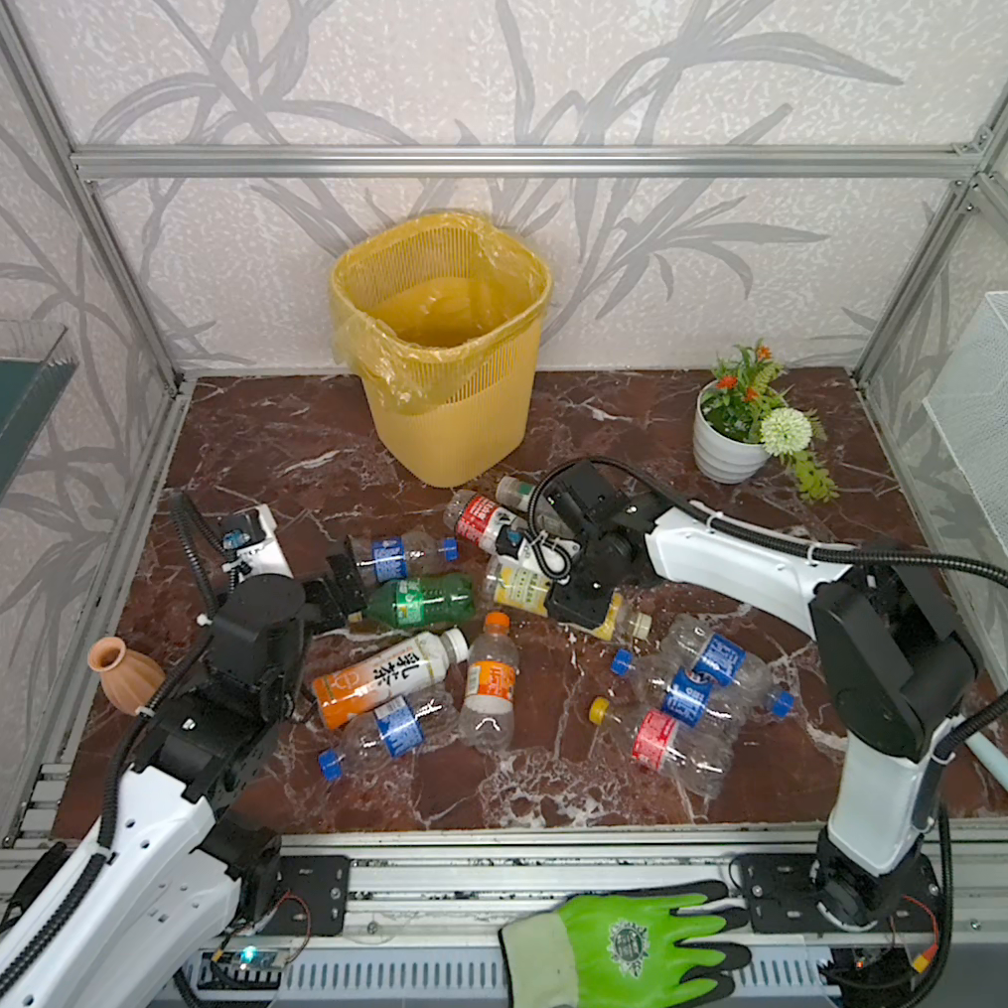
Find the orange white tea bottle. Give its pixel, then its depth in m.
(342, 693), 0.834 m
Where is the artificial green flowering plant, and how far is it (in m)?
(745, 398), 0.991 m
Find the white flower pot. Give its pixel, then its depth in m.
(729, 459), 1.024 m
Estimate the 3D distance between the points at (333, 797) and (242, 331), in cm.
73.7
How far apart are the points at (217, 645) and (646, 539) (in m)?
0.370
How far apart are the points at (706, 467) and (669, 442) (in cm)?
8.8
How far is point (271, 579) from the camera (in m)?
0.597
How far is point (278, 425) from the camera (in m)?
1.167
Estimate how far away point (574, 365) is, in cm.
125.2
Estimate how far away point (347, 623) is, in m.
0.703
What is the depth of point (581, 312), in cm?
118.7
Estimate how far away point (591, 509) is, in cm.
74.7
